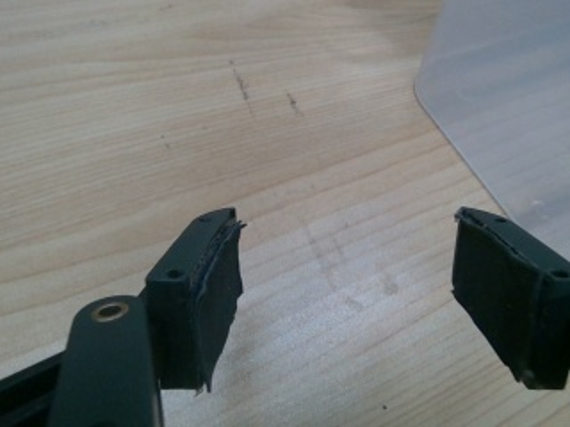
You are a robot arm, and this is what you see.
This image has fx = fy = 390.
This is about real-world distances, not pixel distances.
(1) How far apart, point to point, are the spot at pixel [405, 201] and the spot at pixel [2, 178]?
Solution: 17.0 cm
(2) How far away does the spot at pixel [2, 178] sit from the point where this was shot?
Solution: 16.6 cm
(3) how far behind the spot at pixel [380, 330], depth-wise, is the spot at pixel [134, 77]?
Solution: 5.7 cm
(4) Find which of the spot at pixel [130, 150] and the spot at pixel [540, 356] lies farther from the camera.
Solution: the spot at pixel [130, 150]
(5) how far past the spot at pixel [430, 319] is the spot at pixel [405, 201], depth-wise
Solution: 2.5 cm
